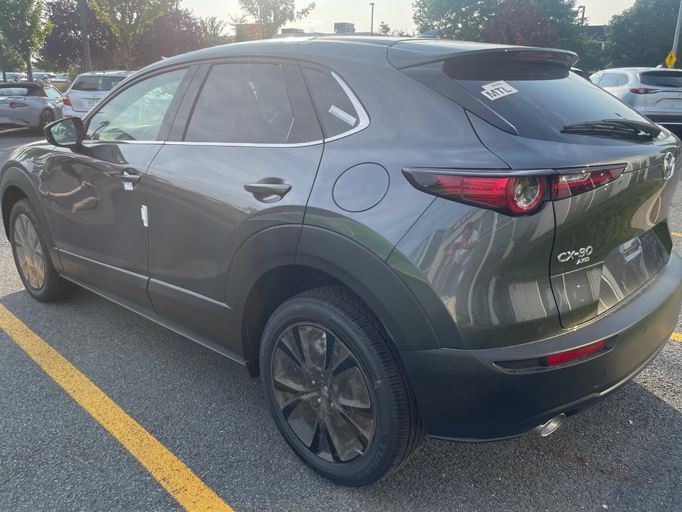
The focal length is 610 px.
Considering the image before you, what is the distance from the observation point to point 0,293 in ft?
14.9

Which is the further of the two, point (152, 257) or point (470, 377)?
point (152, 257)

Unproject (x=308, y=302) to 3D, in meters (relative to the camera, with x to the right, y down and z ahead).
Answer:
(-0.12, 0.17, 2.30)

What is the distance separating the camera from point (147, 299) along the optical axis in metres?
3.20

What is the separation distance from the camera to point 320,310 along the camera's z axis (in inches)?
88.3

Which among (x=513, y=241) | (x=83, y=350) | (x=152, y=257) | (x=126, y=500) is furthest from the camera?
(x=83, y=350)

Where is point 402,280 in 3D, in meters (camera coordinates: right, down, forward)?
(0.20, 0.08, 1.99)

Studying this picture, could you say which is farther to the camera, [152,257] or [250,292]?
[152,257]

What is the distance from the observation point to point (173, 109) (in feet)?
10.00

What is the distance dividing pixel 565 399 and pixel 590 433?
0.81 metres

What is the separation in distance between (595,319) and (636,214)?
0.47 m

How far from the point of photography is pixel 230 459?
2.59 meters

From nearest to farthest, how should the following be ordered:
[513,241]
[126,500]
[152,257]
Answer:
1. [513,241]
2. [126,500]
3. [152,257]

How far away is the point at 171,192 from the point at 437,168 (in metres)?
1.40

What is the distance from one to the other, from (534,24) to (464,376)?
4943 cm

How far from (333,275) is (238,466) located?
0.95m

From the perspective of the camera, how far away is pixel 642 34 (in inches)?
1858

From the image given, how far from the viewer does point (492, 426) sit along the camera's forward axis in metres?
2.05

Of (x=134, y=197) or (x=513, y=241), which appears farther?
(x=134, y=197)

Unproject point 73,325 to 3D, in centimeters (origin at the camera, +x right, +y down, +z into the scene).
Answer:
(-174, 45, 400)

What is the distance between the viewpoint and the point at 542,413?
6.68 feet

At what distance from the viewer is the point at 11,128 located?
16671mm

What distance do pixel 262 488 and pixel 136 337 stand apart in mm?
1740
